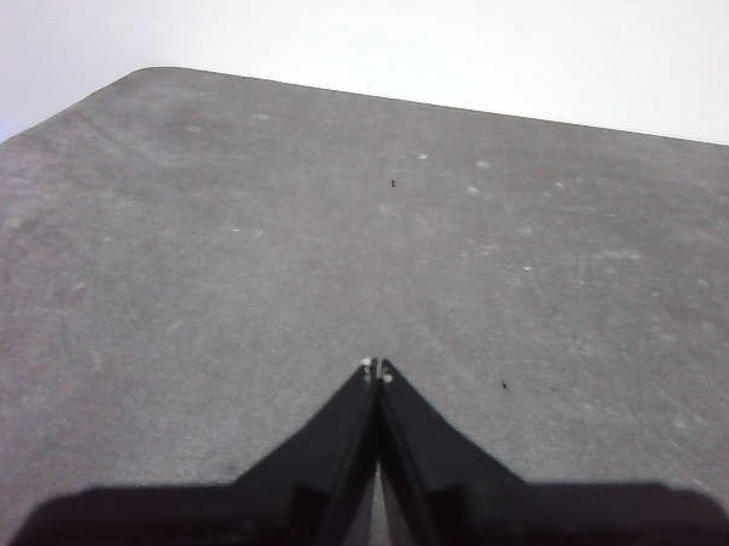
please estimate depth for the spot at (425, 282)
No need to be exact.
38 centimetres
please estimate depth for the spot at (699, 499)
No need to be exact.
6 centimetres
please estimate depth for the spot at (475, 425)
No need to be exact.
28 centimetres
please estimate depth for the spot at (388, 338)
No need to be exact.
33 centimetres
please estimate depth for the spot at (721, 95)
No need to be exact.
70 centimetres
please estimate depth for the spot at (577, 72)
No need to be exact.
69 centimetres
